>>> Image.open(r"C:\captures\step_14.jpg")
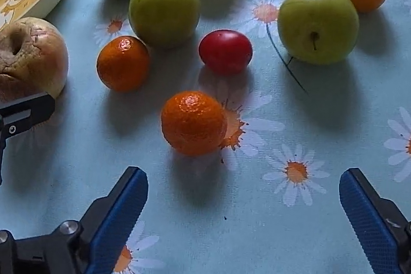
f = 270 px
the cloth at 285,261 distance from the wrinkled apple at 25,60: 19.6 cm
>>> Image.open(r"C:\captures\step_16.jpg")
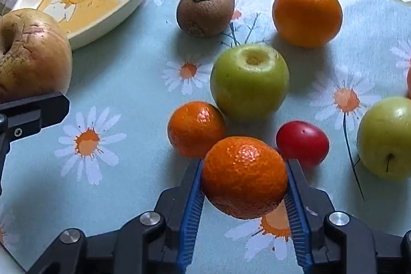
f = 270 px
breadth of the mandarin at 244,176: 3.4 cm
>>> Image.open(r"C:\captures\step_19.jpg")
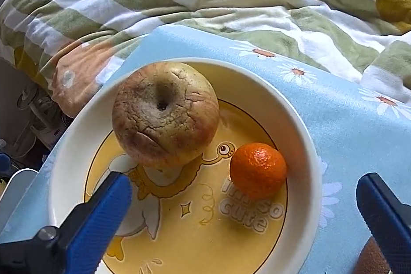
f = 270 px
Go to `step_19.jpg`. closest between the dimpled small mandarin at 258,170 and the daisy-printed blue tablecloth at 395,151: the dimpled small mandarin
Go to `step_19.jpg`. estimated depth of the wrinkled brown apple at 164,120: 15.2 cm
